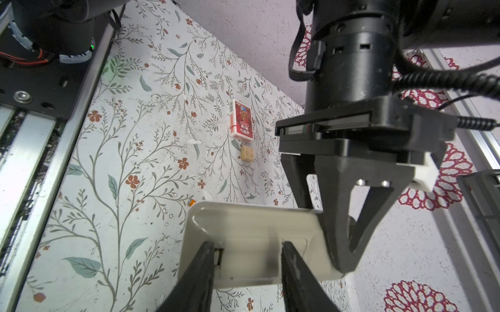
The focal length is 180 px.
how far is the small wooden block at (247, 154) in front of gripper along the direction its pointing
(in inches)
11.6in forward.
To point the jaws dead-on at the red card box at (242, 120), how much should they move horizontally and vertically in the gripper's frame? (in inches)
You'd move 0.3in left and 1.5in down.
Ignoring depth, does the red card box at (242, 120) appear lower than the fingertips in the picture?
No.
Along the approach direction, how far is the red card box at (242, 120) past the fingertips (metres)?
Something like 0.340m.
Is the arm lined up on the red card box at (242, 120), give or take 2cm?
No.
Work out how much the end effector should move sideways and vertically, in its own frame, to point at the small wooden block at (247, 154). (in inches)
Shift 0.1in right and 3.9in down.
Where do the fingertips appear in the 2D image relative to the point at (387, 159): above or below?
In the 2D image, the fingertips are below the point at (387, 159).
